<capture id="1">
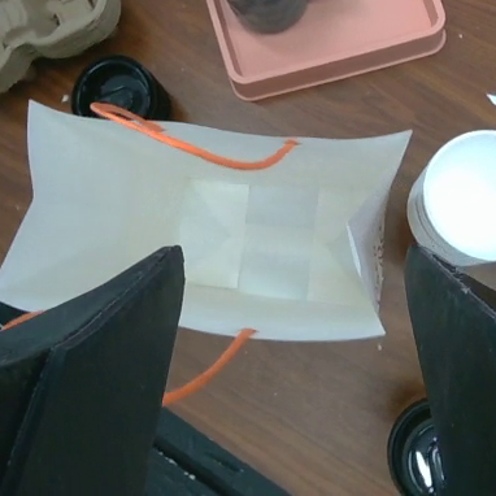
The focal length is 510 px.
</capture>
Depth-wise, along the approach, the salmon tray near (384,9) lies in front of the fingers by 16.1 inches.
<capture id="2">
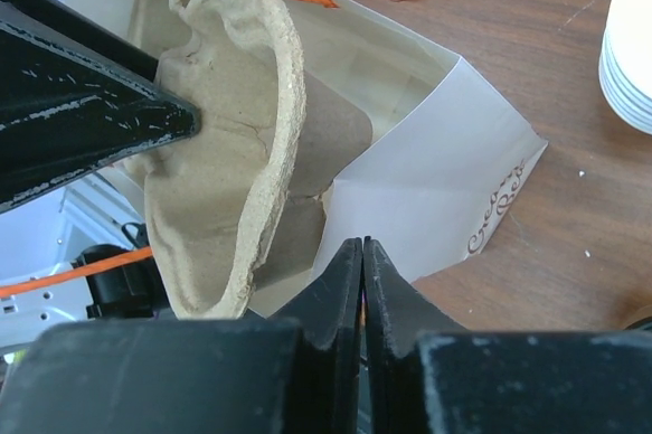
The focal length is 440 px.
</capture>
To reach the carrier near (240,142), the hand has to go left.
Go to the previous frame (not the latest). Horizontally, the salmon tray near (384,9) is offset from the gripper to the right.
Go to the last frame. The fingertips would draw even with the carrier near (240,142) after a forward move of 1.9 inches.
